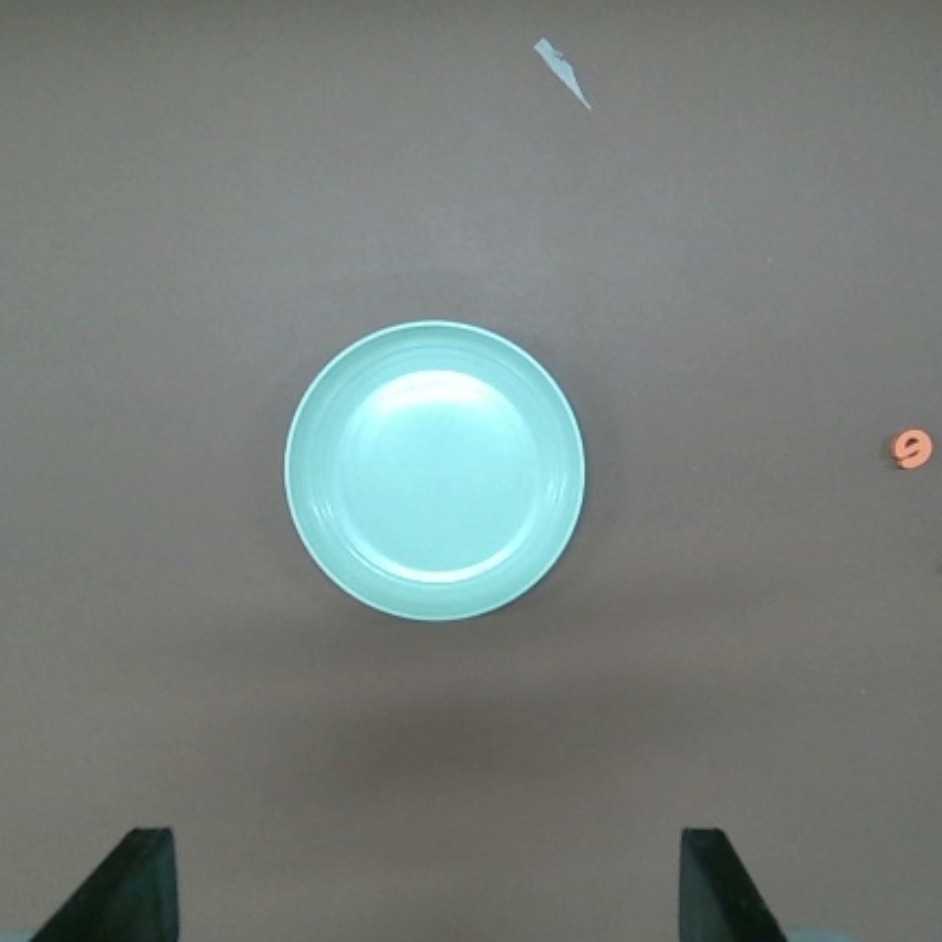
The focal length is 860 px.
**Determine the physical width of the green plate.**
About 19.6 centimetres, judging by the image.

